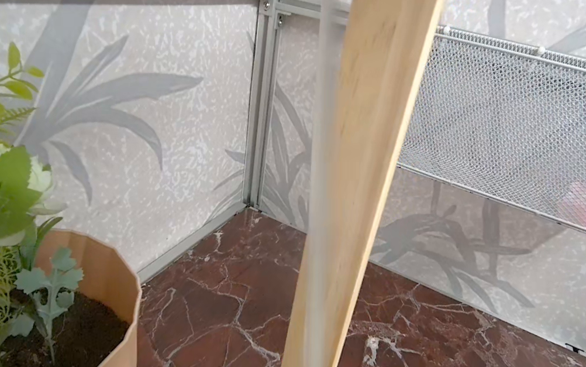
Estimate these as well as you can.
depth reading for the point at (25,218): 24.5 cm.
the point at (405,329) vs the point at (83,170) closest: The point at (83,170).
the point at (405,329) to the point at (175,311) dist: 33.7 cm.
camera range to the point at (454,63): 59.3 cm.
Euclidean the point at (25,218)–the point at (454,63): 56.6 cm.
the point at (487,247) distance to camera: 68.2 cm.
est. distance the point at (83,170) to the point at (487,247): 64.3 cm.
